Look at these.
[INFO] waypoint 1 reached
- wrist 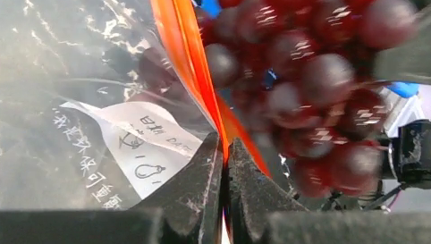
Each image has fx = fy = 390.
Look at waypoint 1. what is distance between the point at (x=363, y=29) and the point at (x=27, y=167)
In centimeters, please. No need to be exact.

About 26 cm, straight-line.

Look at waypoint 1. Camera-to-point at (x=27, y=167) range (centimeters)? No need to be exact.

30 cm from the camera.

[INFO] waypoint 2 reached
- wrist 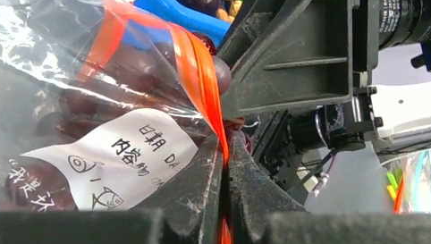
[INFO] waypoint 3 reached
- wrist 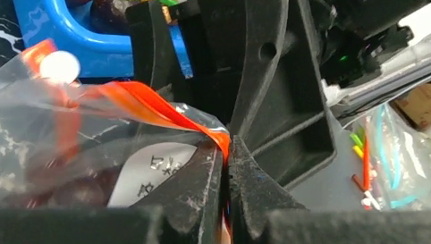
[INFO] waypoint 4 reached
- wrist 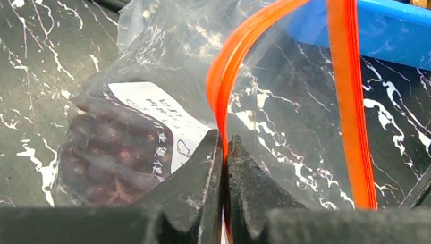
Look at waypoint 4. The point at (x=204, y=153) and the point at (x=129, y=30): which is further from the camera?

Probably the point at (x=129, y=30).

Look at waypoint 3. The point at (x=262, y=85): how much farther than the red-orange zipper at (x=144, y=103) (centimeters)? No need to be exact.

Roughly 3 cm farther from the camera.

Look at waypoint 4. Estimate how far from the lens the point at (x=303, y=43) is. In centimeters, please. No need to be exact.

46 cm or so.

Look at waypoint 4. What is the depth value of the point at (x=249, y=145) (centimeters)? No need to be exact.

40 cm from the camera.

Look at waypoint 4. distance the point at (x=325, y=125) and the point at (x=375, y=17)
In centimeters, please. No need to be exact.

Estimated: 13 cm.

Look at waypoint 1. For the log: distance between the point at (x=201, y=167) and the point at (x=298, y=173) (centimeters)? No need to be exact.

Approximately 8 cm.

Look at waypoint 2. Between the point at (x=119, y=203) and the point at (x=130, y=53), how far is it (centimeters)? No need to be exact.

It comes to 6 cm.

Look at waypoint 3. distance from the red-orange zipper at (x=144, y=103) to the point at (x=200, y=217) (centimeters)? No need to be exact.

7 cm

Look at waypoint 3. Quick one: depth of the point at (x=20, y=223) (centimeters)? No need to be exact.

4 cm.

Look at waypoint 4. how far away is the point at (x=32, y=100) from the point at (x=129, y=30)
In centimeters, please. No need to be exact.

About 12 cm apart.

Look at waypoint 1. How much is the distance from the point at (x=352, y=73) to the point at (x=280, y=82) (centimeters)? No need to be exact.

3 cm

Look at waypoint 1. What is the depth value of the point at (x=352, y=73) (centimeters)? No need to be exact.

It's 14 cm away.

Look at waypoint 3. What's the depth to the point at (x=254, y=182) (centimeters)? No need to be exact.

It's about 10 cm away.

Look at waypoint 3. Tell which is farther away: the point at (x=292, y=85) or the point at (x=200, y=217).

The point at (x=292, y=85) sits farther back.

